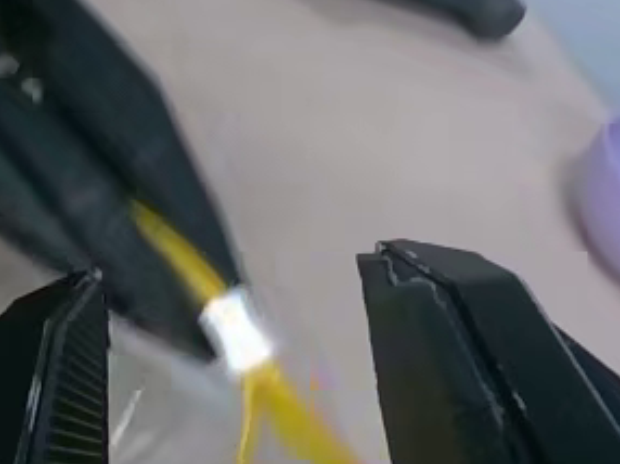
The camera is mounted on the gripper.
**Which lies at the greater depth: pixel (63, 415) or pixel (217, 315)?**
pixel (217, 315)

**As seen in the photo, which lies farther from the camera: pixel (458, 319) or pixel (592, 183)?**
pixel (592, 183)

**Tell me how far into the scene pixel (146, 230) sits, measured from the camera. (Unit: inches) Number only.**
5.0

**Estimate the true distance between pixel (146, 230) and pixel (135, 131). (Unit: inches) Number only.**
0.7

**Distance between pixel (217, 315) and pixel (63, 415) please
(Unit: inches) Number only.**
2.0

